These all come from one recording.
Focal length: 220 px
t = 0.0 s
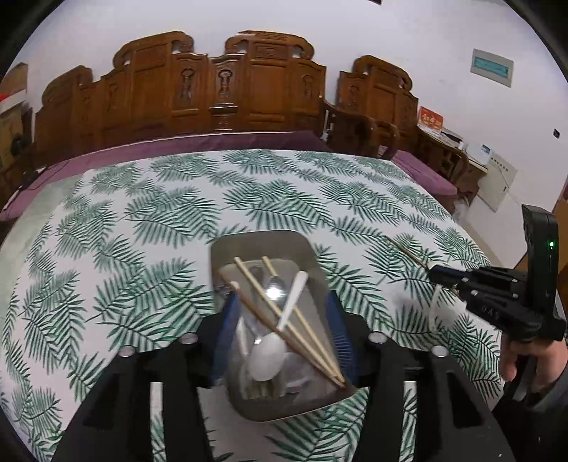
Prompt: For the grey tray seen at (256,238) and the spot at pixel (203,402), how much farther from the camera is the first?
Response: Approximately 115 millimeters.

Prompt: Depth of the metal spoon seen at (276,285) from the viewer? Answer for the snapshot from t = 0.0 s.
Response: The metal spoon seen at (276,285) sits about 263 millimeters away.

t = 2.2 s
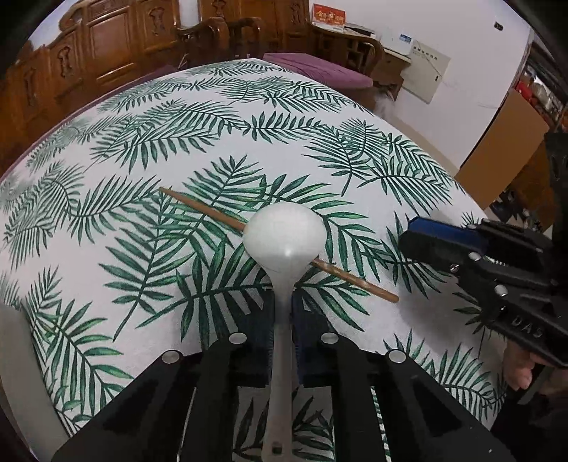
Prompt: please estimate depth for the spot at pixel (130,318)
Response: It's about 110 millimeters away.

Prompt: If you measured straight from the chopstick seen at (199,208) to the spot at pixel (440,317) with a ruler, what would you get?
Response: ~211 millimeters

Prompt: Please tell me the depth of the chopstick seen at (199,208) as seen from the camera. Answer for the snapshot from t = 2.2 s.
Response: Depth: 156 millimeters.

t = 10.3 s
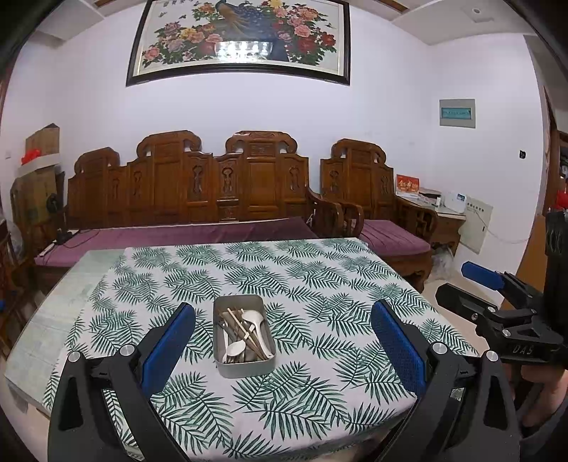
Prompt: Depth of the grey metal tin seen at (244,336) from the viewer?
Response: Depth: 472 millimeters.

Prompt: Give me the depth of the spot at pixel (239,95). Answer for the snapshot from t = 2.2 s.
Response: Its depth is about 279 millimeters.

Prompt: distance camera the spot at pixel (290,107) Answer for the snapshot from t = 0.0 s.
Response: I'd say 1109 millimeters.

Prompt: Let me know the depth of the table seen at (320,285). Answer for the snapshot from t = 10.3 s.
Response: The depth is 687 millimeters.

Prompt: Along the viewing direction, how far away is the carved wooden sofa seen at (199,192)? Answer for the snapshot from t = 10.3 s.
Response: About 1452 millimeters.

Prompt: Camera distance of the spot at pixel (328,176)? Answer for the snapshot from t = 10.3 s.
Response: I'd say 1634 millimeters.

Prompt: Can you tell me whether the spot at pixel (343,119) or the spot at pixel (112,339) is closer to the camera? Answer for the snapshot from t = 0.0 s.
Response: The spot at pixel (112,339) is closest.

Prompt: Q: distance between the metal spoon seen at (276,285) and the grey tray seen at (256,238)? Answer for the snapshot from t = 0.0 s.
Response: ~64 millimeters

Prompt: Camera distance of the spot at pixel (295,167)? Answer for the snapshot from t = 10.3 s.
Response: That's 1563 millimeters.

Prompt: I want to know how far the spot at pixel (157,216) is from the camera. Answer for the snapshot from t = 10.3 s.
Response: It's about 1405 millimeters away.

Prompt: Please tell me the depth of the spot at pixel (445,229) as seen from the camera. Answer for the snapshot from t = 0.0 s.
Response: Depth: 456 millimeters.

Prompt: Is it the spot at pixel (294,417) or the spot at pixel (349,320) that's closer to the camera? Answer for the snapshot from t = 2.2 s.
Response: The spot at pixel (294,417) is closest.

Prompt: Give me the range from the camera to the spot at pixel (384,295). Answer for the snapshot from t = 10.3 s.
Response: Looks like 635 millimeters.

